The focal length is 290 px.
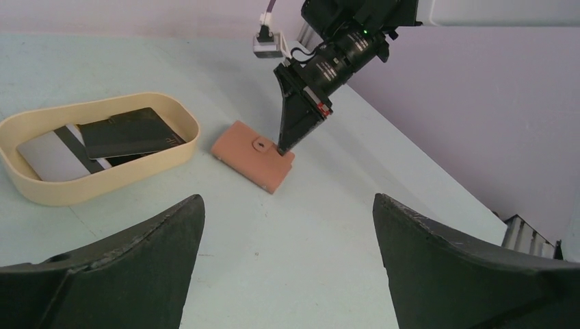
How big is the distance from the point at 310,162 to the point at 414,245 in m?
0.395

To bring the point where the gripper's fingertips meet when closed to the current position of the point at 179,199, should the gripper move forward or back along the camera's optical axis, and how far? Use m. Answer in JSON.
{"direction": "forward", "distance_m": 0.195}

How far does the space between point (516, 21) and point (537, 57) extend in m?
0.382

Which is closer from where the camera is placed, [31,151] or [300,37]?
[31,151]

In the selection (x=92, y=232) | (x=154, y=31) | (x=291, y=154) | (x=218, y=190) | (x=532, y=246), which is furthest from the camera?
(x=532, y=246)

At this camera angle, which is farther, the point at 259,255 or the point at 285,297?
the point at 259,255

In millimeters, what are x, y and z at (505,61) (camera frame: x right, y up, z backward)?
(444, 216, -604)

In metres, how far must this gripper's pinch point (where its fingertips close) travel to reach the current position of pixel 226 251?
0.204

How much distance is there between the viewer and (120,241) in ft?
0.287

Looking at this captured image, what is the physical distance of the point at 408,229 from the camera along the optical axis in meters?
0.104

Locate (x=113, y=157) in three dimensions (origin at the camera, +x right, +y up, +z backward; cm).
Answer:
(-19.5, 0.9, -32.0)

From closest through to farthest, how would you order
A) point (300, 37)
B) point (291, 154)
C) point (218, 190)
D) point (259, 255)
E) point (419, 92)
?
point (259, 255)
point (218, 190)
point (291, 154)
point (419, 92)
point (300, 37)

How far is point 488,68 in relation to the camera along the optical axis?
0.626 metres

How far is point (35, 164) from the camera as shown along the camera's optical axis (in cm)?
29.2

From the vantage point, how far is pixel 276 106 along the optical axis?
0.567 meters

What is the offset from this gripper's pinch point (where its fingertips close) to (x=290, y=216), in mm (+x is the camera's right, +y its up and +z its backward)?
(0, -51, -246)

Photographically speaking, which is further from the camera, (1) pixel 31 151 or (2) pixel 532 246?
(2) pixel 532 246

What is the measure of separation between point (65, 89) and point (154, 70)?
0.450 feet

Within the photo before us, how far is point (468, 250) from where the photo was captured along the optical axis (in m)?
0.077

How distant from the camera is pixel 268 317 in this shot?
0.970 feet

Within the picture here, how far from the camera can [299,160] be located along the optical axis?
0.485 m

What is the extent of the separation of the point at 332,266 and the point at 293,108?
21.7 centimetres

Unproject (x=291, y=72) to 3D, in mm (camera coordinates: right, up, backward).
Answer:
(0, 127, -403)

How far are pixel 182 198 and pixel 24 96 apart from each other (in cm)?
22.9

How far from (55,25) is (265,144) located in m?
0.370

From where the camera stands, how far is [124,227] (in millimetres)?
297

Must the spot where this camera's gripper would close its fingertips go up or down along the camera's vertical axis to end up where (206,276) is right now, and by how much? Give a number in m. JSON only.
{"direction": "down", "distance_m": 0.095}
